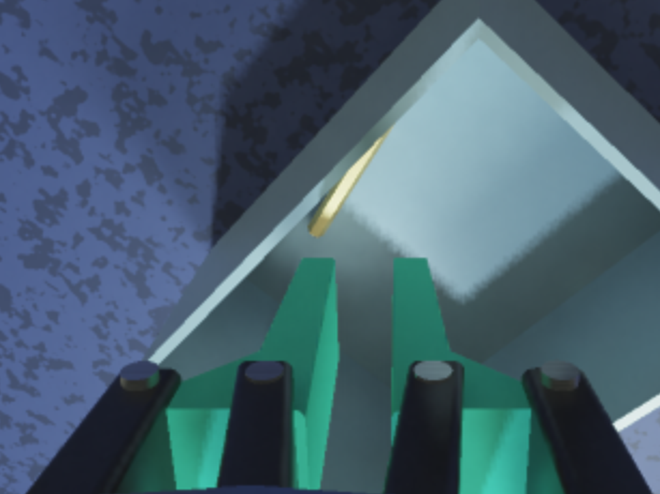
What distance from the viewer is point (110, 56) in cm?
18.9

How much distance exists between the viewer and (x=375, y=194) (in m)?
0.19

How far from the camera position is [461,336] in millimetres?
208

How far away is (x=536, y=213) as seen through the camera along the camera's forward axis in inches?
7.28

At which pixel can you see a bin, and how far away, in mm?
(493, 228), 189 mm

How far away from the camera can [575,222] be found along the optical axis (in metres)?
0.18

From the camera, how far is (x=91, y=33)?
0.613ft

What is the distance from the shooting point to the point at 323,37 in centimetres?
17.6

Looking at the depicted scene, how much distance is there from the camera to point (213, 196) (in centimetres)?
20.4
